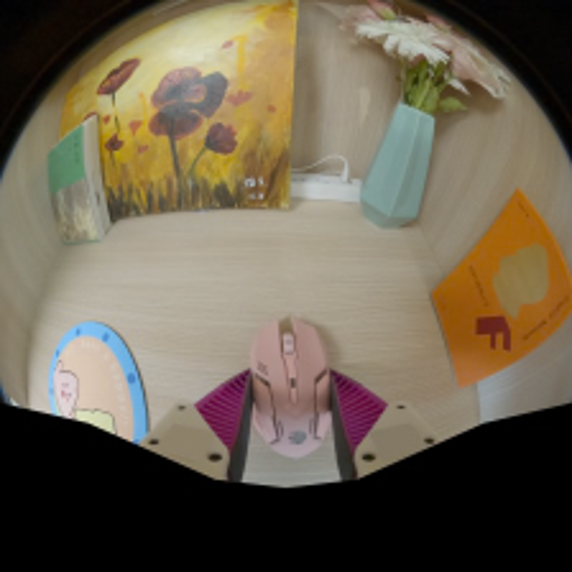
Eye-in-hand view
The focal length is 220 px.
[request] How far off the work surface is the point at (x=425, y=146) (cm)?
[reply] Around 15.5 centimetres.
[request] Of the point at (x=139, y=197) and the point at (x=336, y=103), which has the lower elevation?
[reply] The point at (x=139, y=197).
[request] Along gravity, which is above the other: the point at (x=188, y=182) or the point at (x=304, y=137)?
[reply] The point at (x=304, y=137).
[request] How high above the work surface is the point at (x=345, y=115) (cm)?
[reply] Around 14.4 centimetres.
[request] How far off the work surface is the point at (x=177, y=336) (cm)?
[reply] Around 0.0 centimetres.
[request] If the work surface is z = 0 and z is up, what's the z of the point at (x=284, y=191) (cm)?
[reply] Around 3.9 centimetres.
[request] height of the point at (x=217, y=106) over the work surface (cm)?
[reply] Around 16.7 centimetres.
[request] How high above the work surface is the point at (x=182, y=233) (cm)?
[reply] Around 0.0 centimetres.
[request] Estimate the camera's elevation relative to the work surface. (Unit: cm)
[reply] Around 20.6 centimetres.
